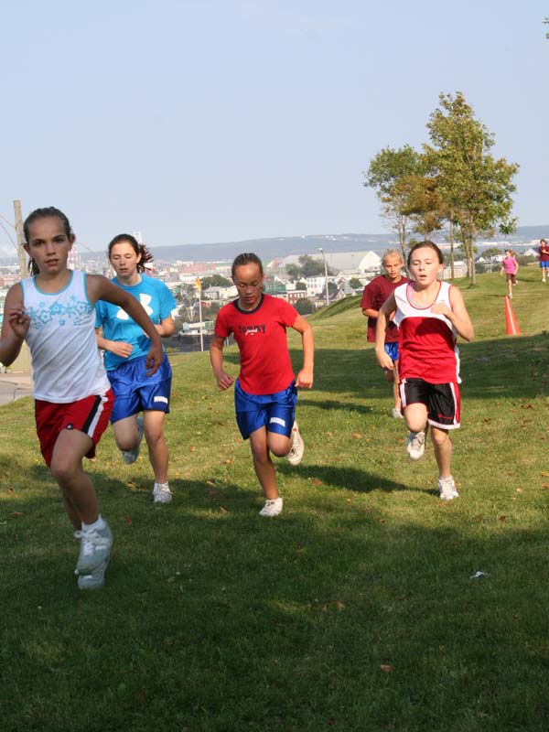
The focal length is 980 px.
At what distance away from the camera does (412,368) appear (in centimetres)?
840

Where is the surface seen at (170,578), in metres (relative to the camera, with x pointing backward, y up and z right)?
(-6.40, -1.39, -0.68)

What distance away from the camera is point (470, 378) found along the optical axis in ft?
59.2

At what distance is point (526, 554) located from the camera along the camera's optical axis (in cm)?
659

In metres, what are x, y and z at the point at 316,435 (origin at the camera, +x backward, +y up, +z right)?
(-12.62, -0.90, 0.54)

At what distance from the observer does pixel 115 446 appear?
1303cm

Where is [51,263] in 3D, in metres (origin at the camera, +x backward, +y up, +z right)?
(-6.01, 0.63, -1.37)

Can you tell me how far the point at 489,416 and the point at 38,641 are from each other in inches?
347

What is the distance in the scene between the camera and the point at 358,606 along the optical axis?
5.76m

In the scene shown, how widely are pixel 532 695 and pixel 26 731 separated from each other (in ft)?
7.37

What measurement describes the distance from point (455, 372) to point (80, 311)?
3575 mm

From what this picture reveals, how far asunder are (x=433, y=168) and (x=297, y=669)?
5490 centimetres

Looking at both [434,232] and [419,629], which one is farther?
[434,232]

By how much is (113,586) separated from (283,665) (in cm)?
173

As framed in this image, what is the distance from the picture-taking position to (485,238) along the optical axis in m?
57.6

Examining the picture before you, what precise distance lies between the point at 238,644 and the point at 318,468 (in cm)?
517

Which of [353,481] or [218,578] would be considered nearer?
[218,578]

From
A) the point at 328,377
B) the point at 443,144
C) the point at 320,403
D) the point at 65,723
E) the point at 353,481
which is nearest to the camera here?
the point at 65,723

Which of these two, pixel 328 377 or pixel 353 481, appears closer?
pixel 353 481

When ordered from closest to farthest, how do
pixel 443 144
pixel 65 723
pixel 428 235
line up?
pixel 65 723 < pixel 443 144 < pixel 428 235

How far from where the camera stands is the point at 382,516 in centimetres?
795

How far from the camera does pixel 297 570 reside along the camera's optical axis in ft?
21.4

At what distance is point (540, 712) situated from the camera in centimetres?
425
